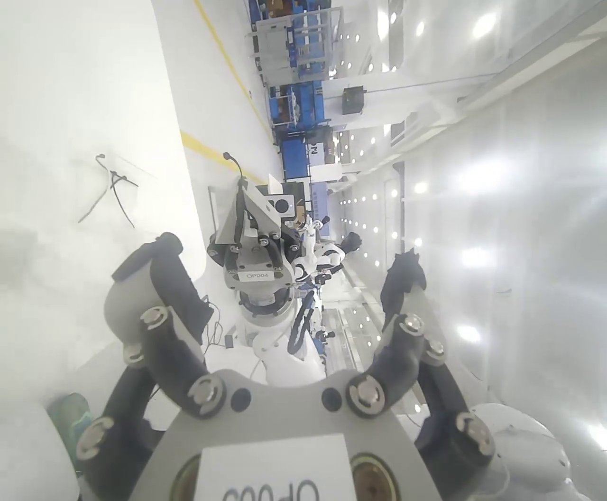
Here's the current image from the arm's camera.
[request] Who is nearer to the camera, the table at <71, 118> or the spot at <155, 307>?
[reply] spot at <155, 307>
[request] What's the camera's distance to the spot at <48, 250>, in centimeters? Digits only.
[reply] 22.0
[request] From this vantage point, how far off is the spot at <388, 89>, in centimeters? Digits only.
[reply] 484.9
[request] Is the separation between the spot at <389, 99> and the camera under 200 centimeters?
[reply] no
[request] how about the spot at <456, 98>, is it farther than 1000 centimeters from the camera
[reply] no
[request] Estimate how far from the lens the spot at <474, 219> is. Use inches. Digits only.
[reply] 165.8
